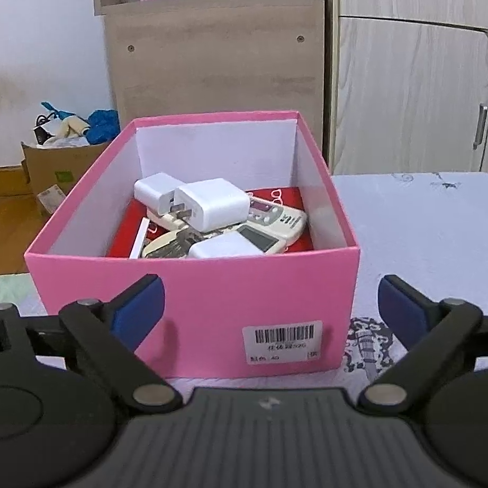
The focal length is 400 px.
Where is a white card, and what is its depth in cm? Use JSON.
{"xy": [267, 342], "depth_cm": 24.3}
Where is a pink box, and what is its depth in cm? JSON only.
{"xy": [214, 299], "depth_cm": 22.3}
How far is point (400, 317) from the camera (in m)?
0.122
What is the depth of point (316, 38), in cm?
77.4
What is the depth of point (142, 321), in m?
0.120
